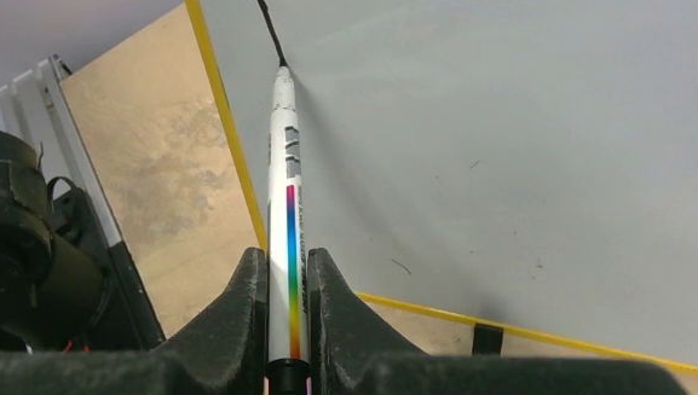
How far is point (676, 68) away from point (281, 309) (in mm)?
138

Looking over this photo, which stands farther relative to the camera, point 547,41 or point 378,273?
point 378,273

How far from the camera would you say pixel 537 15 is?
171mm

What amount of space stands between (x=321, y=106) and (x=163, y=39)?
344 millimetres

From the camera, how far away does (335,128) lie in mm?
226

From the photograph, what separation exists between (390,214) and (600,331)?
10.6 cm

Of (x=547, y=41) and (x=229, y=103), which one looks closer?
(x=547, y=41)

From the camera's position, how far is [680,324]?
22.6cm

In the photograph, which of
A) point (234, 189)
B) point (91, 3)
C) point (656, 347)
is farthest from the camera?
point (91, 3)

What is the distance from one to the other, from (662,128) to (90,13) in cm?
51.9

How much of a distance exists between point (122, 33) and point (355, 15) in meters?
0.440

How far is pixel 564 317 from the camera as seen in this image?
0.809ft

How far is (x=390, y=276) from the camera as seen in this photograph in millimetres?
271

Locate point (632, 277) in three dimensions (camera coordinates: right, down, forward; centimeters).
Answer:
(11.2, 3.2, 22.0)

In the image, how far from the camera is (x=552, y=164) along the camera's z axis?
201mm

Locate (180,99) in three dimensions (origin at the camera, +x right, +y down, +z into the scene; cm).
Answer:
(-14.7, -8.5, 44.5)

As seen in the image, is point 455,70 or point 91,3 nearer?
point 455,70

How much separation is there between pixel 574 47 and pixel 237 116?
14.1cm

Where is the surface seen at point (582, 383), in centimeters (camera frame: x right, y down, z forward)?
(1.5, 1.2, 3.5)

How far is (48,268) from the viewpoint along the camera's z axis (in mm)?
274

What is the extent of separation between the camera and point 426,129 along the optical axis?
211mm

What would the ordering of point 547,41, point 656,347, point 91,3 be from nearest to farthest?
point 547,41 < point 656,347 < point 91,3

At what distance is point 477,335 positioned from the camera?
0.845 ft
